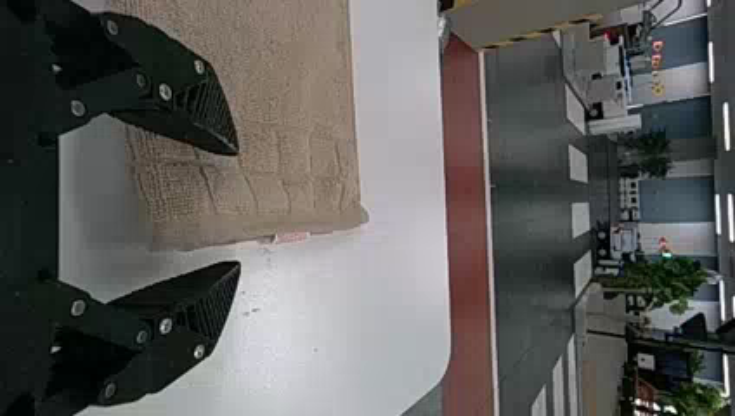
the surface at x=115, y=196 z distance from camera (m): 0.19
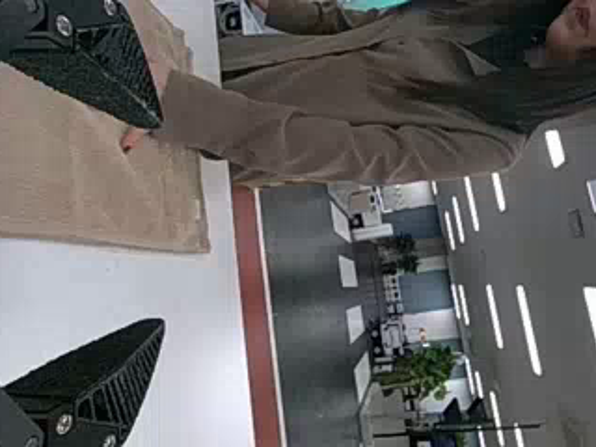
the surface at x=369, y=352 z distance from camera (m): 8.50
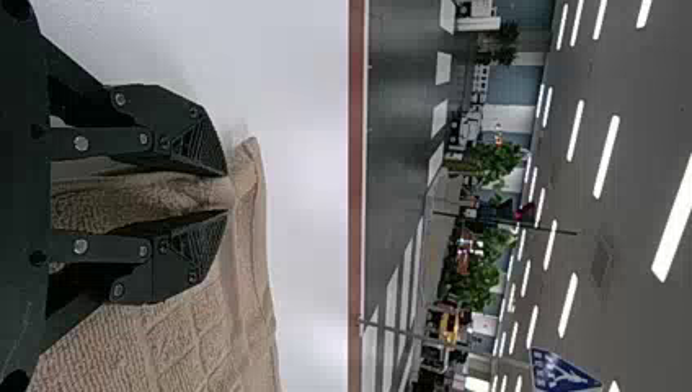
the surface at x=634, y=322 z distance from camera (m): 3.76
